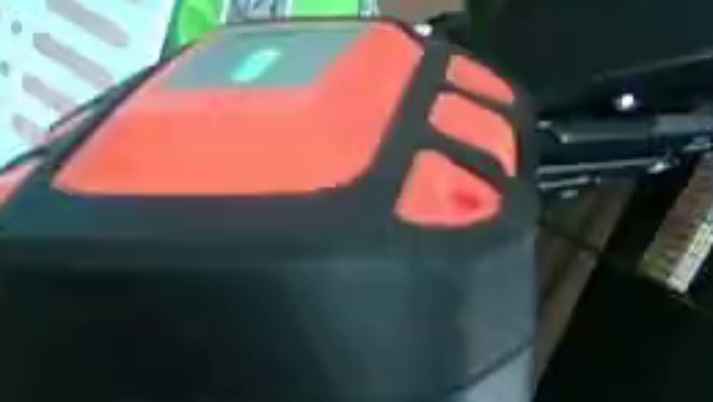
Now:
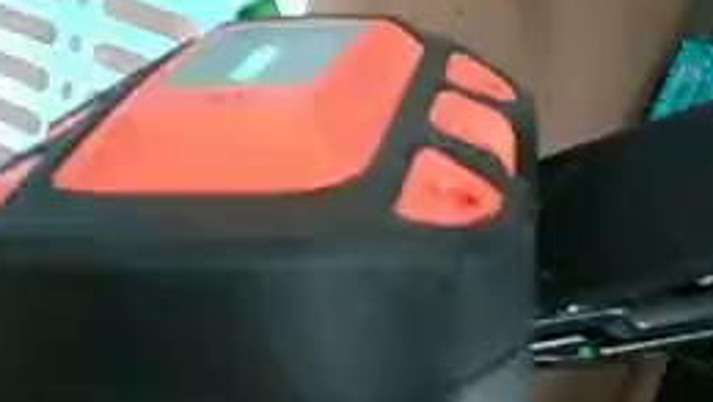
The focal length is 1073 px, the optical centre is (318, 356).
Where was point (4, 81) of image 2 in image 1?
out of view
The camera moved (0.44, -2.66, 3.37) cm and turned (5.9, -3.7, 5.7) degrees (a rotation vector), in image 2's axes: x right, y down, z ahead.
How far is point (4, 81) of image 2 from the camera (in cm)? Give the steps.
Same point in image 1: out of view, so can't triangulate
Depth by eye ≈ 48.3 cm
